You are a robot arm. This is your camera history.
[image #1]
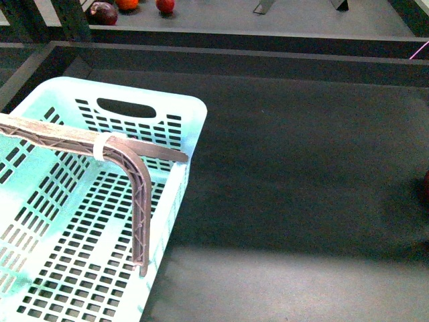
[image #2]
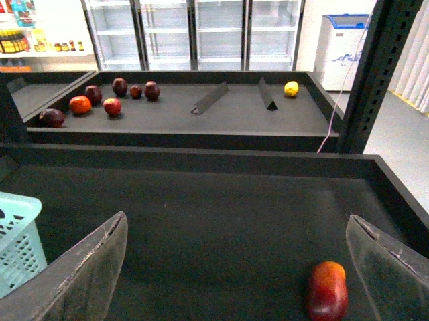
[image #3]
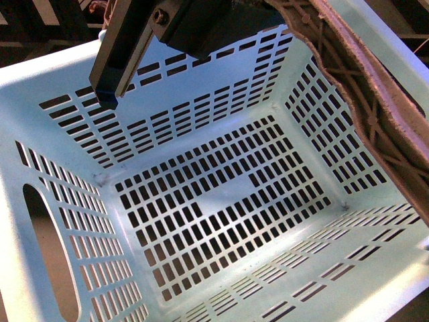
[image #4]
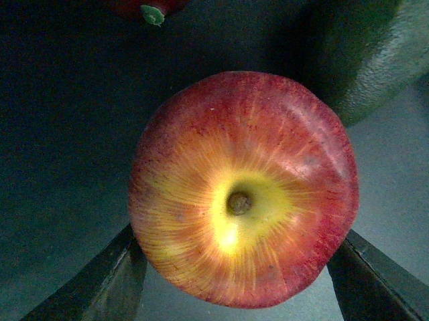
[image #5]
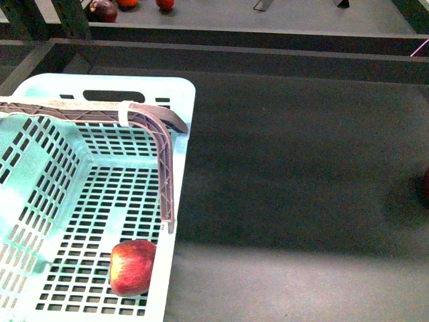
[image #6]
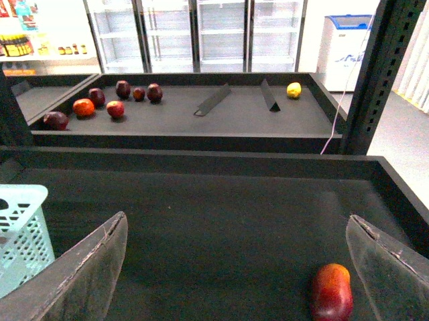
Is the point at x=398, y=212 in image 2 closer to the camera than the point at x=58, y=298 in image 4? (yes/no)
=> No
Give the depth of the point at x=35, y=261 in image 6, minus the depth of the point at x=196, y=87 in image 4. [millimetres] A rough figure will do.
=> 399
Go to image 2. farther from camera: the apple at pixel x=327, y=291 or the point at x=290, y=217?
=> point at x=290, y=217
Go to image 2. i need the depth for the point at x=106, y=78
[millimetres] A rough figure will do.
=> 1443
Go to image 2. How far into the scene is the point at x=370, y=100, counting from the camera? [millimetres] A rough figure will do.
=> 689
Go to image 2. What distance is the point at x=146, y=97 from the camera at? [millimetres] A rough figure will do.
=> 1252
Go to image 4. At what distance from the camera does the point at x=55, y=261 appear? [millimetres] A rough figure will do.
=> 135
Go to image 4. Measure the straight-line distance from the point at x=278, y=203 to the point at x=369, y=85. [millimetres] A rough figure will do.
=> 60
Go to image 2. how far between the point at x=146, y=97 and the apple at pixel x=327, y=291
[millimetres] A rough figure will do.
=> 1089
